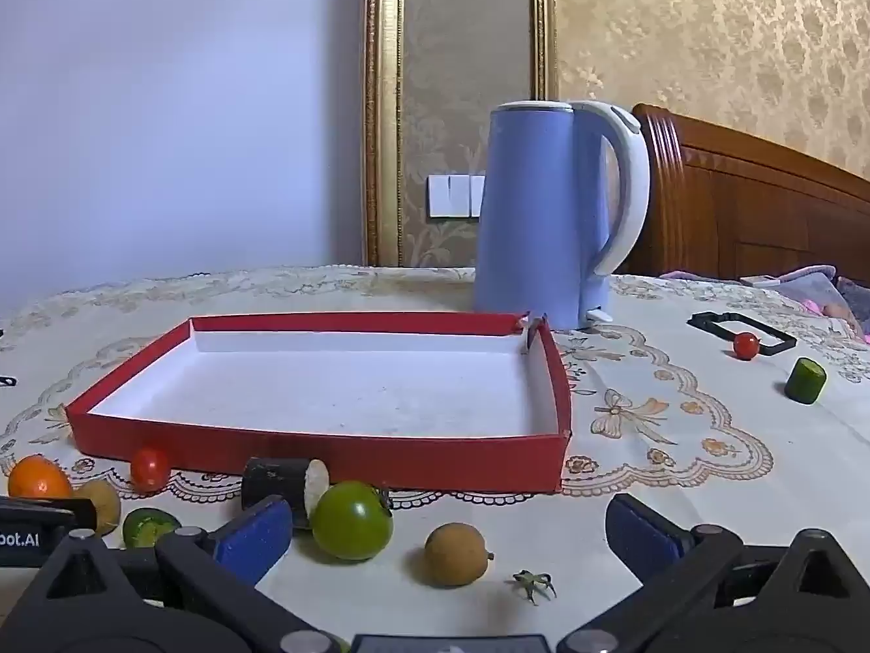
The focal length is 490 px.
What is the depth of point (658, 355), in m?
0.426
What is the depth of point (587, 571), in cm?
19.6
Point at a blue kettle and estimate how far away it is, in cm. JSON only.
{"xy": [547, 244], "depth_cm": 45.4}
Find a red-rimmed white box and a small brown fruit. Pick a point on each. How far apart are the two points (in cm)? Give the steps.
Red-rimmed white box: pixel (398, 400), depth ≈ 33.9 cm
Small brown fruit: pixel (456, 553), depth ≈ 18.6 cm
Gap in the image plane ≈ 6.7 cm
Depth gap = 33.9 − 18.6 = 15.3 cm
Distance = √(gap in the image plane² + depth gap²) = √(6.7² + 15.3²) = 16.7 cm
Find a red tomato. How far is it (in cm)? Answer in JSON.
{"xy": [149, 468], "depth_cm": 23.0}
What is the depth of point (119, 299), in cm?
62.4
